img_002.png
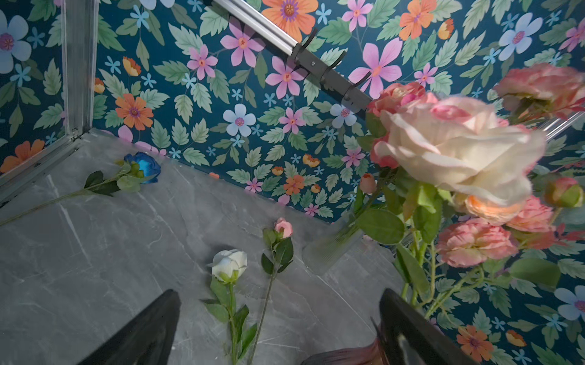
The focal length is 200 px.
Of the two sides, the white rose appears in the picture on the right.
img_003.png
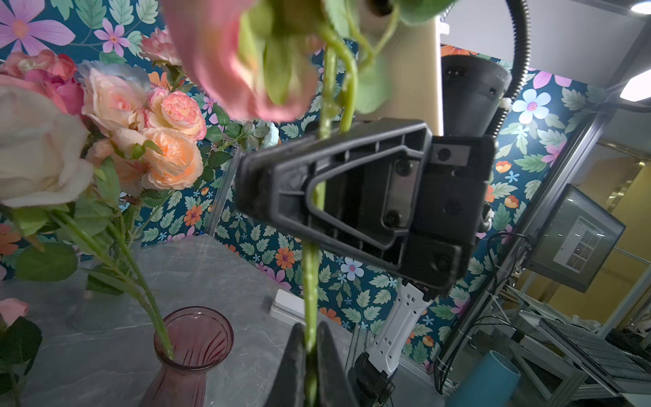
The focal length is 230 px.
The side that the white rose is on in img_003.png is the left.
